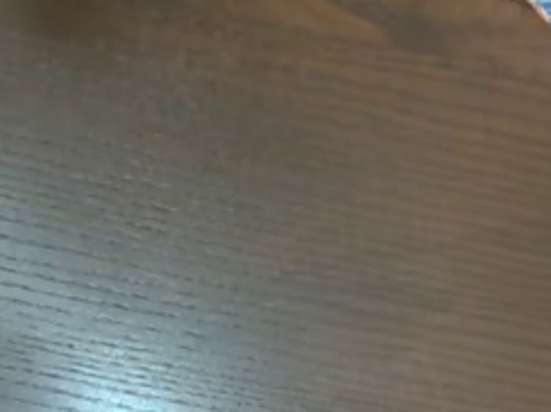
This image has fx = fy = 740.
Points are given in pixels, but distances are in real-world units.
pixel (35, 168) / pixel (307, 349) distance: 10.3 centimeters
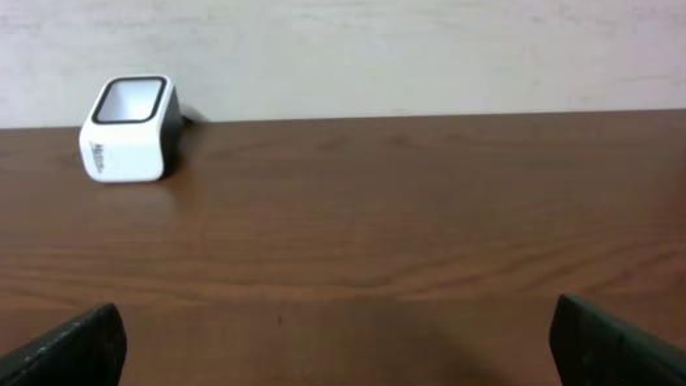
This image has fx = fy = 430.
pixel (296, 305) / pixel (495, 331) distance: 14.0 centimeters
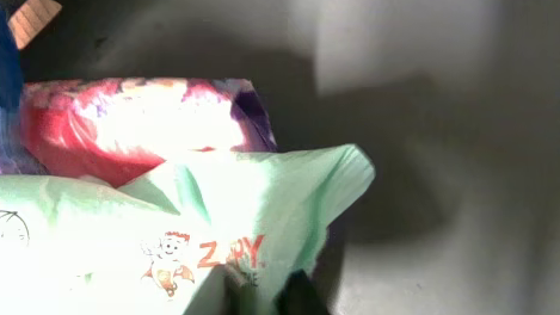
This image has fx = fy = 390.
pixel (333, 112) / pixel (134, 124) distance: 6.9 centimeters
